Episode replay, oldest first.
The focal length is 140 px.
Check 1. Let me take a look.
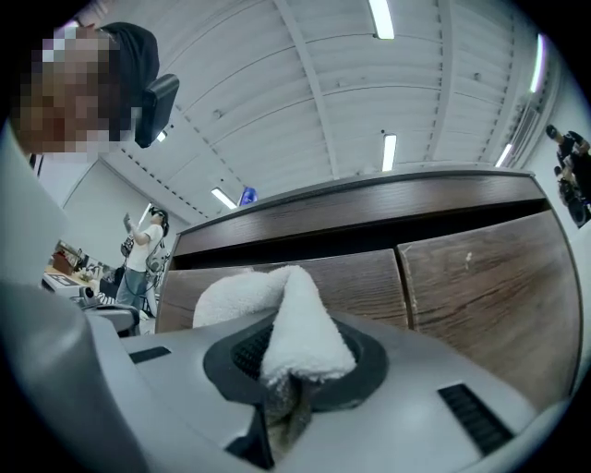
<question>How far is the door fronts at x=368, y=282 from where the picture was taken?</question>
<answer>approximately 12 centimeters</answer>
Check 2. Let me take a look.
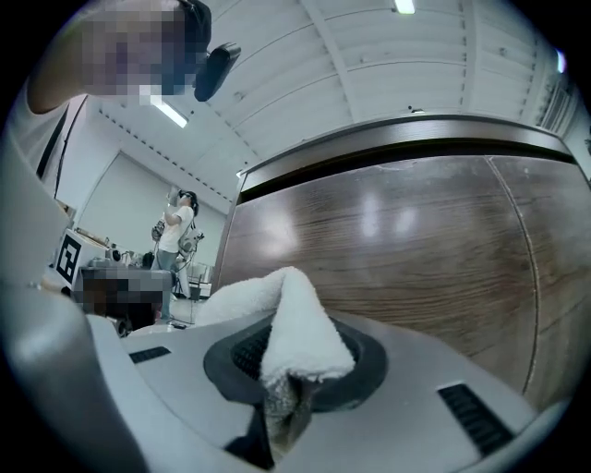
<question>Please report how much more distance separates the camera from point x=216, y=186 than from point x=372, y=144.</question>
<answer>approximately 340 centimeters</answer>
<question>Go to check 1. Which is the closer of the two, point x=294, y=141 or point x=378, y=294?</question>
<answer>point x=378, y=294</answer>
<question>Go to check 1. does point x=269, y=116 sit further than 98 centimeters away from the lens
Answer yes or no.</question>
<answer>yes</answer>
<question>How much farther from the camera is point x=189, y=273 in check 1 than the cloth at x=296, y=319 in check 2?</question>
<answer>13 centimeters</answer>
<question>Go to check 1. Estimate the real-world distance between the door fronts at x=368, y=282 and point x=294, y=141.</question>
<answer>approximately 255 centimeters</answer>
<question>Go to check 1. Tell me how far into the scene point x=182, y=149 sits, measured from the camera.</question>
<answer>approximately 194 centimeters</answer>
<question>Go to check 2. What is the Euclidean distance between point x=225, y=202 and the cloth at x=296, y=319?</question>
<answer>approximately 485 centimeters</answer>
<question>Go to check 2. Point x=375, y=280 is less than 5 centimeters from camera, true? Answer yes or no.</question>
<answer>no</answer>
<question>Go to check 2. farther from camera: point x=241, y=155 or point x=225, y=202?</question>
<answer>point x=225, y=202</answer>
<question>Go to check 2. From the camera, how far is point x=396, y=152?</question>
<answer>approximately 14 centimeters</answer>
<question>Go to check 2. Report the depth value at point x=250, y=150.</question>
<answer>approximately 246 centimeters</answer>
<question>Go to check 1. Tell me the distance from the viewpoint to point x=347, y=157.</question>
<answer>approximately 228 centimeters</answer>
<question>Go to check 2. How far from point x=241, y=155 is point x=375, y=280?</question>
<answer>approximately 326 centimeters</answer>
